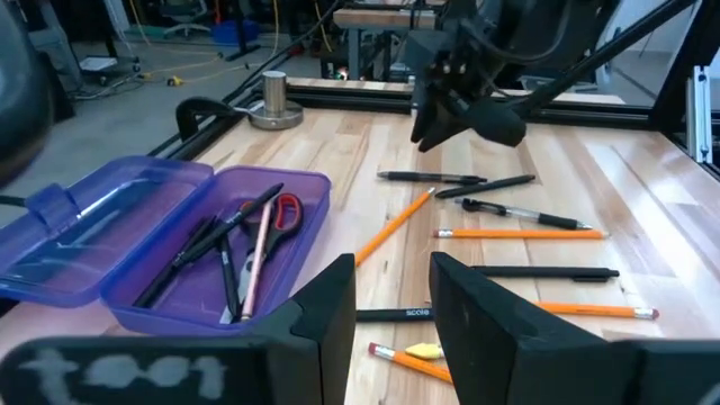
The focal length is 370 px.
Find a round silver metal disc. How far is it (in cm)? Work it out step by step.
Location: (286, 119)
Opposite edges: (249, 115), (303, 115)
Span in the image = 303 - 249 = 54 px
Physical span ≈ 9.1 cm
Distance from the camera = focal length * physical span / span in the image = 370 * 9.1 / 54 = 62.4 cm
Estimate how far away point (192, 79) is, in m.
3.61
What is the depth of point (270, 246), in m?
0.36
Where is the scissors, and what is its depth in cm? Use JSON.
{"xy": [286, 217], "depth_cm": 40.9}
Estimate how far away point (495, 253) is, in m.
0.37
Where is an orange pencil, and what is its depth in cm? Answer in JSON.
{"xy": [396, 223], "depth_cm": 40.3}
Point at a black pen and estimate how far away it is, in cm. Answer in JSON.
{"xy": [406, 176], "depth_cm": 48.3}
